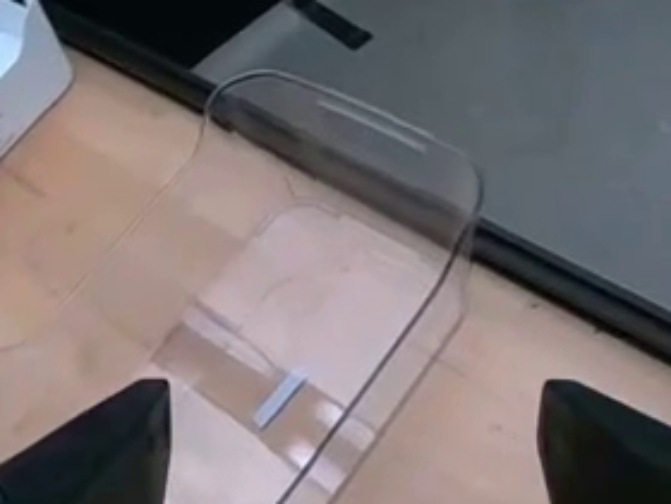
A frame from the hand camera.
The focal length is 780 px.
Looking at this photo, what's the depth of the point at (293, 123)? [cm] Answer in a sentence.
The point at (293, 123) sits about 46.9cm away.
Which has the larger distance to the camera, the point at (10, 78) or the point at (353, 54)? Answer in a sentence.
The point at (353, 54) is further away.
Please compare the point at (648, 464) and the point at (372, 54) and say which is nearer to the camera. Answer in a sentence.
The point at (648, 464) sits closer.
